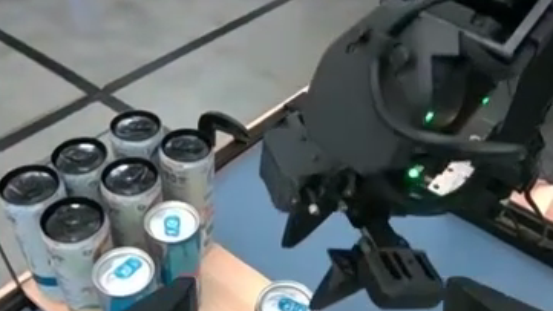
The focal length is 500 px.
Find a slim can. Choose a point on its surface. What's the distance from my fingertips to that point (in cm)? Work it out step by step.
Where the fingertips would meet: at (320, 299), depth: about 11.0 cm
Slim can: at (126, 282), depth: about 42.5 cm
Ahead = object depth - fingertip depth = 42.5 - 11.0 = 31.5 cm
Right of the fingertips: about -13.7 cm
Down from the fingertips: about 4.0 cm
Distance = sqrt(ahead^2 + right^2 + down^2) = sqrt(31.5^2 + (-13.7)^2 + 4.0^2) = 34.6 cm
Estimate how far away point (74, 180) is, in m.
0.485
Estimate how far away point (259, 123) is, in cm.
89.7
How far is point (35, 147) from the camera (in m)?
2.140
